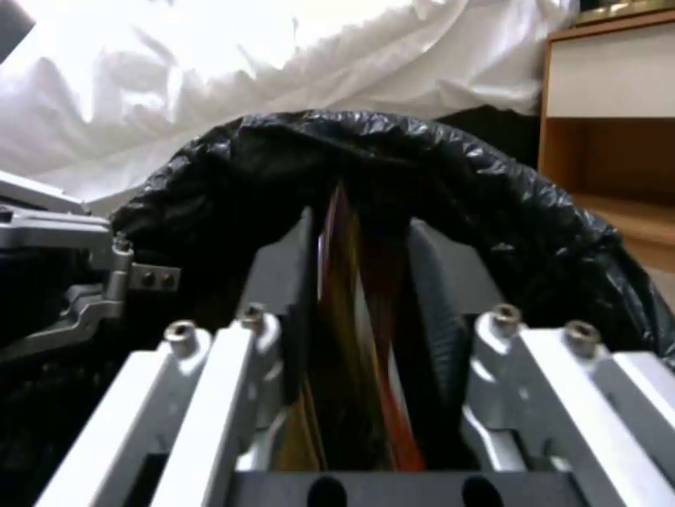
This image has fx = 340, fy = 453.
What's the distance to the surface at (419, 132) from the camera position? Answer in a sentence.
It's 143 millimeters away.
camera to the surface at (178, 51) distance pls
Tell me briefly.
Maybe 431 millimeters.
How far back from the lens is the surface at (451, 163)? Answer in a sentence.
I'd estimate 138 millimeters.
Is it the case that the surface at (170, 106) is closer to the camera than the surface at (401, 196)? Answer yes or no.
No
Determine the distance from the surface at (170, 106) to the surface at (419, 132). Tell me briefly.
roughly 395 millimeters
Distance of the surface at (224, 115) from the lens? Tell me briefly.
Approximately 471 millimeters.
In this image, is the surface at (68, 250) over 50 millimeters away from the camera? Answer yes or no.
Yes
Kindly provide the distance between the surface at (451, 163) and the surface at (68, 250). Tell me briefly.
About 147 millimeters apart.
